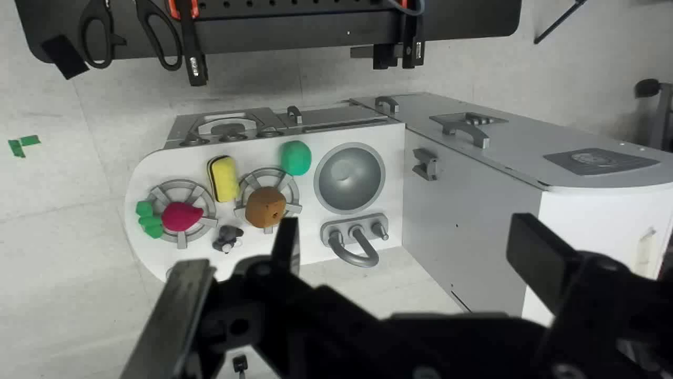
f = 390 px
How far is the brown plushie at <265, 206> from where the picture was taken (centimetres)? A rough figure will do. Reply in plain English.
That's 75 cm.
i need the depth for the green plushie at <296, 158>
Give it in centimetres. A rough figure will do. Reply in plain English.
76 cm.
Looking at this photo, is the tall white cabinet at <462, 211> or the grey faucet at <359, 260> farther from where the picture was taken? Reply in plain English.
The grey faucet, by depth.
